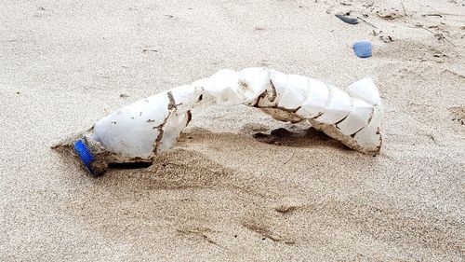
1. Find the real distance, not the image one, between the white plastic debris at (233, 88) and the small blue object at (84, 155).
I get 14.1 centimeters.
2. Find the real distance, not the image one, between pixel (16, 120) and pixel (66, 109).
I get 5.6 centimeters.
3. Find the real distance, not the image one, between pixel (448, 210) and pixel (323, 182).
I get 11.1 centimeters.
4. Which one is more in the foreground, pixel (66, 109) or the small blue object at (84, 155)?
The small blue object at (84, 155), I think.
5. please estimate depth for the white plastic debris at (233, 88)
67.1 centimeters from the camera.
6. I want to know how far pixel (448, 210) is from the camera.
Roughly 66.9 centimeters from the viewpoint.
